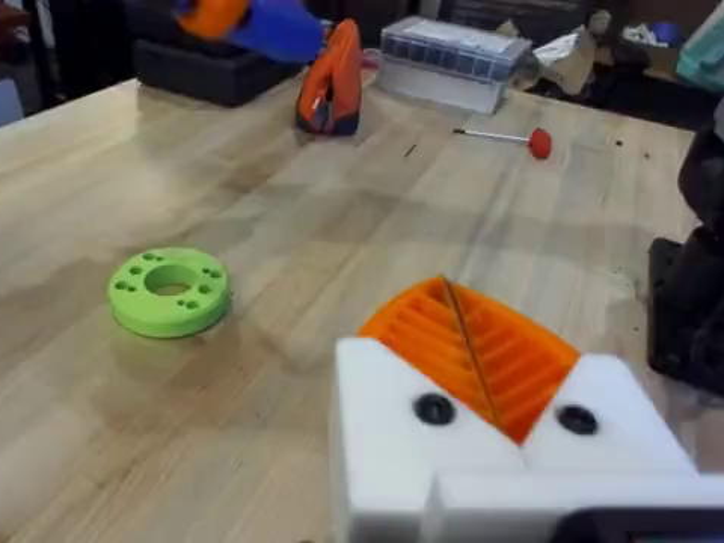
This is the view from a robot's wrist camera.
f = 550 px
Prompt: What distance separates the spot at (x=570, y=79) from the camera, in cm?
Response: 149.5 cm

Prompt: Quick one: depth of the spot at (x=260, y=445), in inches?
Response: 12.7 in

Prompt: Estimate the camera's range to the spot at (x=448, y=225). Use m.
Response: 0.561 m

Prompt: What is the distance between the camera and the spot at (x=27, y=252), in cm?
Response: 43.2 cm

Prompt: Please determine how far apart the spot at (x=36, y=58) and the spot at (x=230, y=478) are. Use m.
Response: 2.501 m

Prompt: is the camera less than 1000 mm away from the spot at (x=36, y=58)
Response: nope

